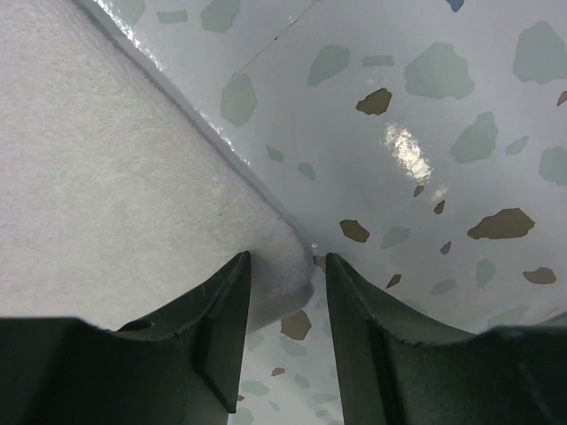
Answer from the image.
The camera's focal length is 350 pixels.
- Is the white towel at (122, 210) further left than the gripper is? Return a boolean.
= True
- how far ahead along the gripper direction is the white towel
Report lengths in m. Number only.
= 0.017
